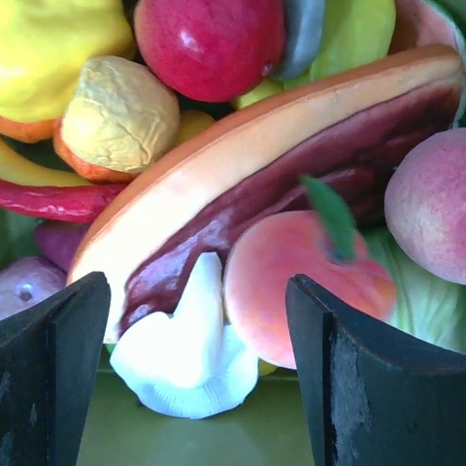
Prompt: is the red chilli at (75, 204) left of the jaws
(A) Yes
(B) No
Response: (A) Yes

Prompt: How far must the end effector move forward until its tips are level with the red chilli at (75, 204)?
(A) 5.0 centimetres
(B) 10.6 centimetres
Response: (B) 10.6 centimetres

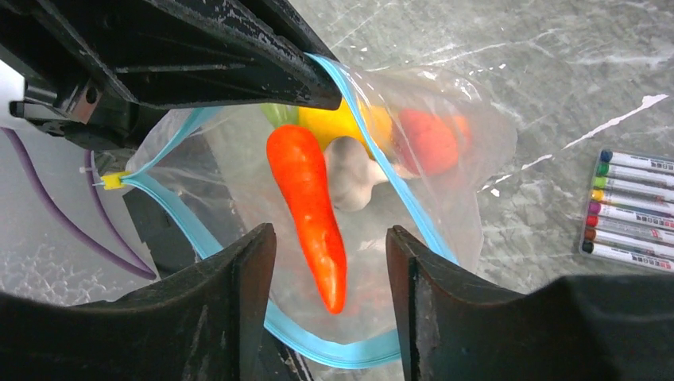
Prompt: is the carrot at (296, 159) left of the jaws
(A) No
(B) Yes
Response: (B) Yes

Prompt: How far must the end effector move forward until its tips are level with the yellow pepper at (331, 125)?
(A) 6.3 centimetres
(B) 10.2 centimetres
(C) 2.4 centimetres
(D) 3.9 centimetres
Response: (B) 10.2 centimetres

